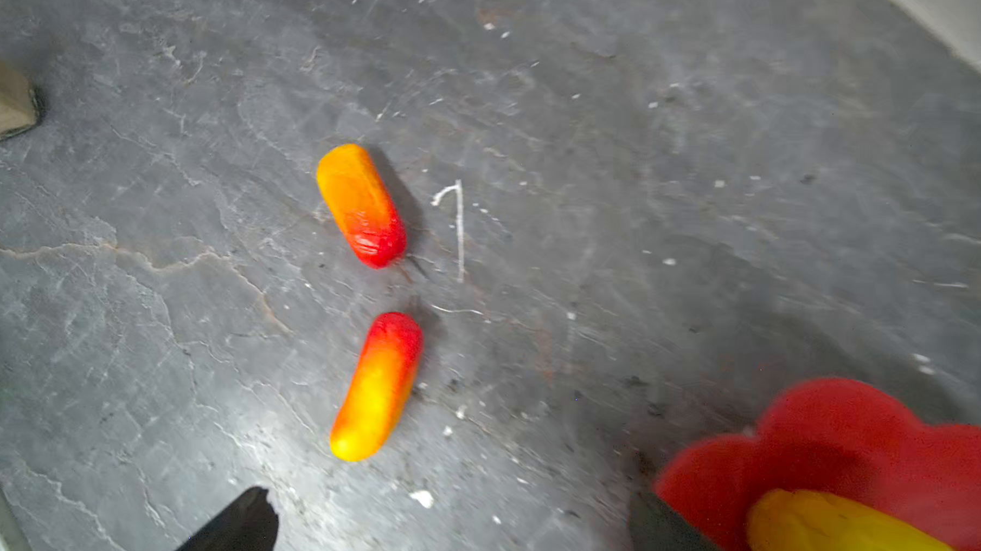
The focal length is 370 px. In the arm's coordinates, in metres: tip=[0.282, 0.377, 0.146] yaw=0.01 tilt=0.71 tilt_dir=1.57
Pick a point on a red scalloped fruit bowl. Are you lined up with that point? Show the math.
Red scalloped fruit bowl: at (840, 440)
Spot straight below the gripper: (450, 436)
Error right in the picture ≈ 0.199 m
Error up in the picture ≈ 0.002 m
Picture right, in the arm's axes = (cos(yaw), sin(yaw)) = (cos(0.01), sin(0.01)) = (1.000, 0.010)
Picture up, in the arm's axes = (-sin(yaw), cos(yaw)) = (-0.010, 1.000)
Move = error right × picture right + error up × picture up = 0.199 × (1.000, 0.010) + 0.002 × (-0.010, 1.000) = (0.199, 0.004) m
Target = tip + move = (0.282, 0.377) + (0.199, 0.004) = (0.481, 0.381) m
Distance to move = √(0.199² + 0.004²) = 0.199 m
Lined up (within 0.02 m)? 0.199 ≥ 0.02, so no
